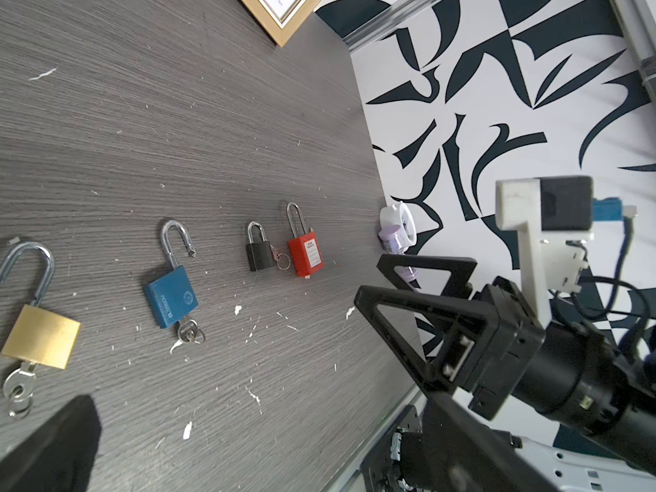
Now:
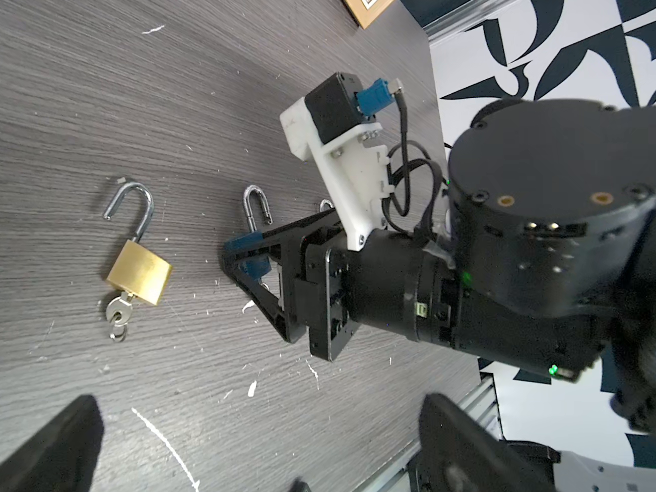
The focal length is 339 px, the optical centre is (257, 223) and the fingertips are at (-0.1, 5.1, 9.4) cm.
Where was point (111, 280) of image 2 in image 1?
[7, 353]
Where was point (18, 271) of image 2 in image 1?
out of view
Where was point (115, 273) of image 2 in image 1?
[11, 345]
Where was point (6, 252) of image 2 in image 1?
out of view
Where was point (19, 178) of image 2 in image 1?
out of view
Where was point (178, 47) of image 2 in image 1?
[74, 89]
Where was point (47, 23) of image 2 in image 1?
out of view
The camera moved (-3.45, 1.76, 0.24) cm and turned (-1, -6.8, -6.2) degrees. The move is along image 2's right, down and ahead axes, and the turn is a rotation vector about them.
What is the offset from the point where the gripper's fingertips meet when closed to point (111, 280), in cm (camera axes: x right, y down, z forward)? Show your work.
Match in image 1: (7, 353)
Lens distortion: small
Corrected for the turn = (7, 353) rotated by (1, 6.8, 6.2) degrees = (55, 313)
Parallax in x = 55 − 111 = -56 px
Pixels from centre = 55 − 257 = -202 px
Depth = (focal length × move right − pixels from centre × move ahead) / parallax = (339 × (-3.45) − (-202) × 0.24) / (-56) = (-1169.55 − (-48.48)) / (-56) = -1121.07 / (-56) = 20.0 cm
Right of the camera ≈ -8.6 cm
Down from the camera ≈ 3.2 cm
From the fingertips = (right, down, depth) − fingertips = (-8.6, 3.2, 20.0) − (-0.1, 5.1, 9.4) = (-8.5, -1.9, 10.6) cm
Is that point where the fingertips would close? no
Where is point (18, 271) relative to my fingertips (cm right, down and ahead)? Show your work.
Match in image 1: out of view, so can't triangulate
Depth by eye ≈ 17.5 cm
Right of the camera ≈ -12.4 cm
Down from the camera ≈ 2.3 cm
From the fingertips = (right, down, depth) − fingertips = (-12.4, 2.3, 17.5) − (-0.1, 5.1, 9.4) = (-12.3, -2.8, 8.1) cm
Is that point where the fingertips would close? no
